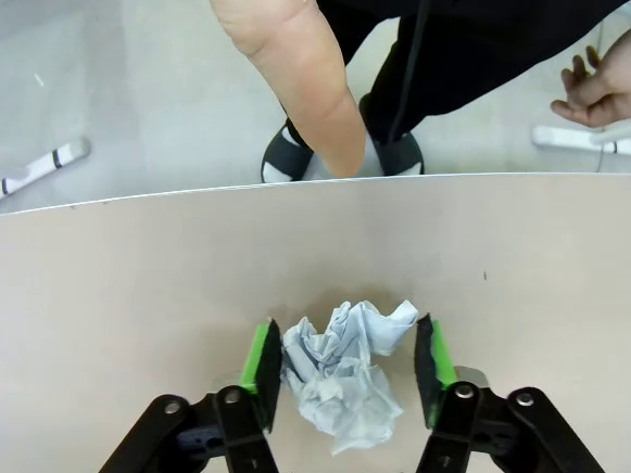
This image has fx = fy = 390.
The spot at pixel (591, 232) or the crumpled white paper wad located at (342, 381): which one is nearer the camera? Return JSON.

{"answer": "crumpled white paper wad located at (342, 381)"}

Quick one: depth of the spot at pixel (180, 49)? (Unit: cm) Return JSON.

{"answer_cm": 103.6}

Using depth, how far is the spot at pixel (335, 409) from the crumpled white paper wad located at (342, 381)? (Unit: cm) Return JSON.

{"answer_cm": 1.1}

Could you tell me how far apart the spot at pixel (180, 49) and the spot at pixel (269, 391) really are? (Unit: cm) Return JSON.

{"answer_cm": 116.6}

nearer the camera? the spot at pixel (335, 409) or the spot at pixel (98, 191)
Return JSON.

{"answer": "spot at pixel (335, 409)"}

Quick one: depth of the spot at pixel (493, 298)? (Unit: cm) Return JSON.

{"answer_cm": 16.5}

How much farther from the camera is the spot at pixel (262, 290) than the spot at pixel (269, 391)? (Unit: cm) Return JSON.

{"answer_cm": 4.4}

